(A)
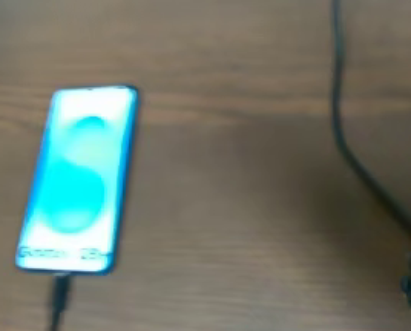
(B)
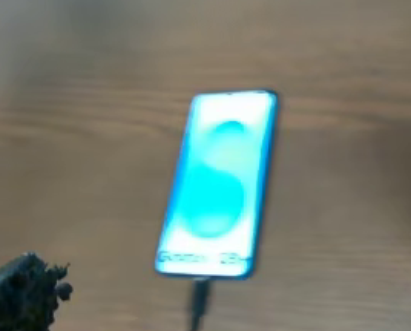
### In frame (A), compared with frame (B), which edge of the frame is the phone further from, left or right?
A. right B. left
A. right

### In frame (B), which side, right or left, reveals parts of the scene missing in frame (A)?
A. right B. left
B. left

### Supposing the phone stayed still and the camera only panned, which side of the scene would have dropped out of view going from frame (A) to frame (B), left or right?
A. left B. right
B. right

